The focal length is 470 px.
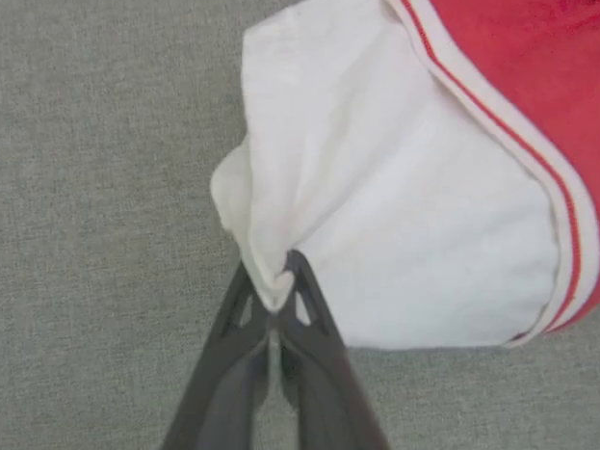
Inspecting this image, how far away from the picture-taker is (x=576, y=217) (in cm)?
15.5

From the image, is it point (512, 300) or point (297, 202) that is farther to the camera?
point (512, 300)

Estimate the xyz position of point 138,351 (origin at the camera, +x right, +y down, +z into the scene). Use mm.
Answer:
(-63, 49, 178)

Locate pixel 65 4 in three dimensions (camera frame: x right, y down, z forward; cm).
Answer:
(-10.5, -10.0, 20.3)

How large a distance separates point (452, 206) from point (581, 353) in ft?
0.329

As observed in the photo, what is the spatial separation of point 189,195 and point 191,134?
26 millimetres

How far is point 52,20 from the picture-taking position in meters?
0.201

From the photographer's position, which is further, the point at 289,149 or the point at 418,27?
the point at 418,27

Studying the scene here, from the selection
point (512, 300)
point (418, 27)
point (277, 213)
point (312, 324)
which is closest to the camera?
point (312, 324)

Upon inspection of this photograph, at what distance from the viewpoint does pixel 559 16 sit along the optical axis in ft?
0.646

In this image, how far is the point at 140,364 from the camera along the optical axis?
0.178 meters

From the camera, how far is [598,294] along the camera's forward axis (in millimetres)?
165

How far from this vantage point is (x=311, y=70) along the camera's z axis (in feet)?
0.457

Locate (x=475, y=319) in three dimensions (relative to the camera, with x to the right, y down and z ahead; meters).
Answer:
(0.052, 0.028, 0.144)

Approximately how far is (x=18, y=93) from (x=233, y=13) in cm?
10.0

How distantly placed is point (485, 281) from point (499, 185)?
0.099 feet

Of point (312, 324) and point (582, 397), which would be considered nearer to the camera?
point (312, 324)

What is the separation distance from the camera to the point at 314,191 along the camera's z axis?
0.397 ft

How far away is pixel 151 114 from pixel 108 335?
0.093 metres

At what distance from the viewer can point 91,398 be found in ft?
0.574

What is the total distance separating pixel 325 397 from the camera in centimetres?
7.1

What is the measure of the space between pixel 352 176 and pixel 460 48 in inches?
3.51

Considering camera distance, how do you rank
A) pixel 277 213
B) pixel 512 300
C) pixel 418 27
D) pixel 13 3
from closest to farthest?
1. pixel 277 213
2. pixel 512 300
3. pixel 418 27
4. pixel 13 3
